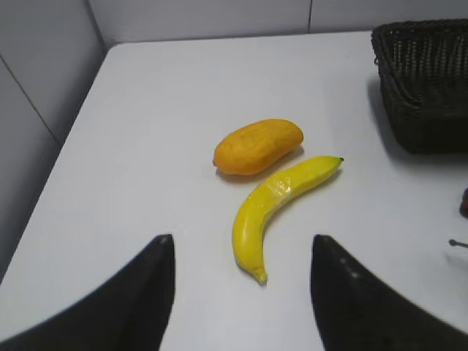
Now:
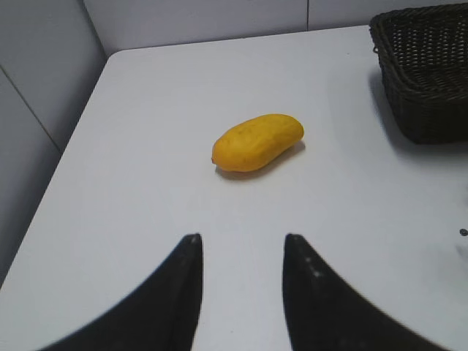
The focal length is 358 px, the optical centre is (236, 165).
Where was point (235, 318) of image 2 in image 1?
[243, 284]
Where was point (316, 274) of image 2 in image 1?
on the gripper
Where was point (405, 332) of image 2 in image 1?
on the gripper
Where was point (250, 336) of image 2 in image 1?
[258, 301]
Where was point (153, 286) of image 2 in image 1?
on the gripper
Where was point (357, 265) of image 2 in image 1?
[363, 229]
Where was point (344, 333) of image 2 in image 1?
on the gripper
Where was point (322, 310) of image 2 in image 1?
on the gripper
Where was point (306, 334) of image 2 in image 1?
on the gripper
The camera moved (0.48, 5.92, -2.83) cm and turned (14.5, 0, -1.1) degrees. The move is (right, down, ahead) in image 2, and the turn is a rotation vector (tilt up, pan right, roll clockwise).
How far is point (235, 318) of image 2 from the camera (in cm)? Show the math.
Match in image 1: (243, 284)
Lens distortion: small
Without the rotation = (243, 284) rotated by (-14.5, 0, 1.1) degrees = (240, 397)
Parallax in y = 397 - 318 = 79 px
Pixels from centre = 397 - 165 = 232 px
Depth = (focal length * move down - pixels from centre * move ahead) / parallax = (358 * 5.92 - 232 * (-2.83)) / 79 = (2119.36 - (-656.56)) / 79 = 2775.92 / 79 = 35.1 cm
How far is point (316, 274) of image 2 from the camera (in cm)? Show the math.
Match in image 1: it moves with the camera, so can't triangulate
Estimated depth ~ 9.1 cm
